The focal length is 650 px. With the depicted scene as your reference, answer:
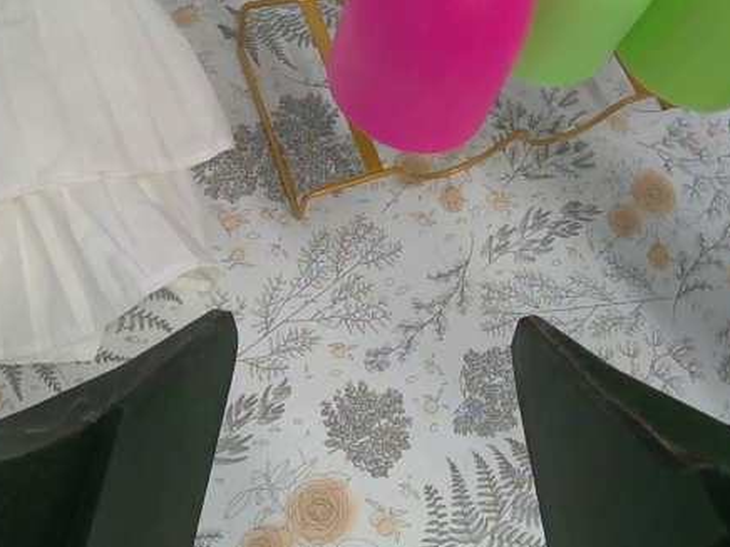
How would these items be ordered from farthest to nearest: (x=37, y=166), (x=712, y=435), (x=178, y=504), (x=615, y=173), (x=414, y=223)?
(x=615, y=173)
(x=414, y=223)
(x=37, y=166)
(x=178, y=504)
(x=712, y=435)

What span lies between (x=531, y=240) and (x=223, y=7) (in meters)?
0.304

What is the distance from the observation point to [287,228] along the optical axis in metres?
0.464

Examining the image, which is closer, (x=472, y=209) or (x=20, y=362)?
(x=20, y=362)

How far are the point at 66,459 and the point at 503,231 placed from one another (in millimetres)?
443

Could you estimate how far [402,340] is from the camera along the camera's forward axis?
17.88 inches

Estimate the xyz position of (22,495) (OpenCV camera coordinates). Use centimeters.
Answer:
(-3.4, 2.2, 6.5)

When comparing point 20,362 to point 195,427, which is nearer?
point 195,427

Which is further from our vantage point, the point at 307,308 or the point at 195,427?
the point at 307,308

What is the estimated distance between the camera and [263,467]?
16.32 inches

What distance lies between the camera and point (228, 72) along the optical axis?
0.494m

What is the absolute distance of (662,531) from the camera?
0.231ft

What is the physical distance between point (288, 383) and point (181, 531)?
31.8 cm

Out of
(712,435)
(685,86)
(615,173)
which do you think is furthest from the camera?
(615,173)

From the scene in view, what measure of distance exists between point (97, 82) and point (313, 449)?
0.910 ft

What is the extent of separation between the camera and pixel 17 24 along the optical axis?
0.411 metres

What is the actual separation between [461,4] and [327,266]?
253mm

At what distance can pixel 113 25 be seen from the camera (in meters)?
0.438

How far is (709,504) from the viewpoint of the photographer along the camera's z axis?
0.060m

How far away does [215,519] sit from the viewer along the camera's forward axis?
1.316ft

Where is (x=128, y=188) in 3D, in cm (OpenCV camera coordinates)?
(-14.8, -5.3, 40.7)

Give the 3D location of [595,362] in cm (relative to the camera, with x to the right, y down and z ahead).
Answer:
(3.9, 1.5, 11.0)

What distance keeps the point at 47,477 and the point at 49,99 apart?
400 millimetres
